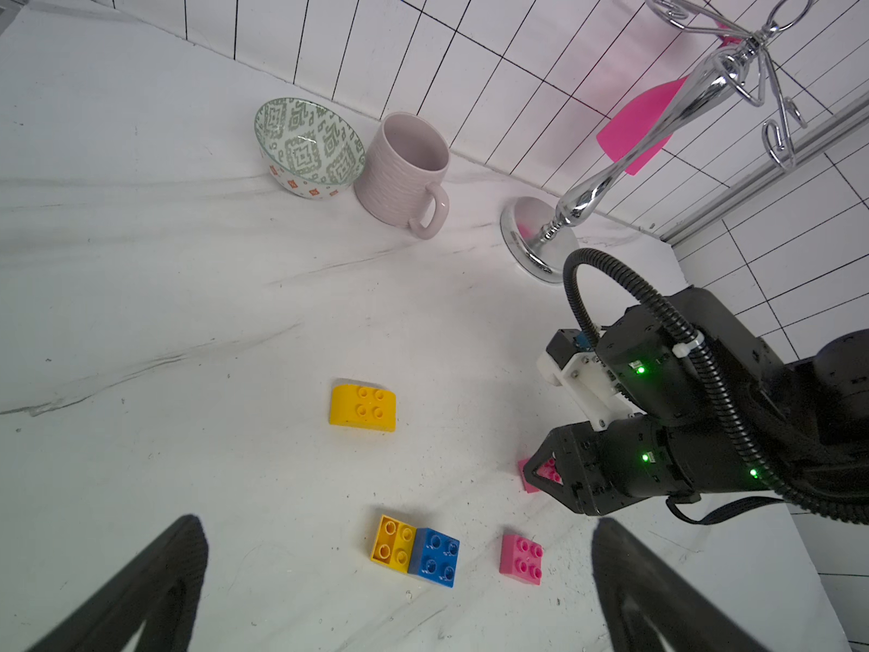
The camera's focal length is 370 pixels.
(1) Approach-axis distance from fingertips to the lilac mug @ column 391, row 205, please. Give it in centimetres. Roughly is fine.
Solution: 39
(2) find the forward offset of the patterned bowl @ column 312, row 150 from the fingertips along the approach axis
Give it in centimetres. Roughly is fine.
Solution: 40
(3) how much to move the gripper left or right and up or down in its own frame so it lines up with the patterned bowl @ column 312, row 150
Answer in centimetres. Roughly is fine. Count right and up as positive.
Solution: [-10, +7]
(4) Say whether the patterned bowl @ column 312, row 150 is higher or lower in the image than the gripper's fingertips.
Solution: higher
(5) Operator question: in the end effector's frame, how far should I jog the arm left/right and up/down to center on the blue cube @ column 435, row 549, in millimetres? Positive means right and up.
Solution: [+26, -182]
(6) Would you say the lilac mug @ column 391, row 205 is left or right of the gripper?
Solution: left
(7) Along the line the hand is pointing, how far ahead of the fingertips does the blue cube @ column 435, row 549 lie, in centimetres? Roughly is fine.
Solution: 12
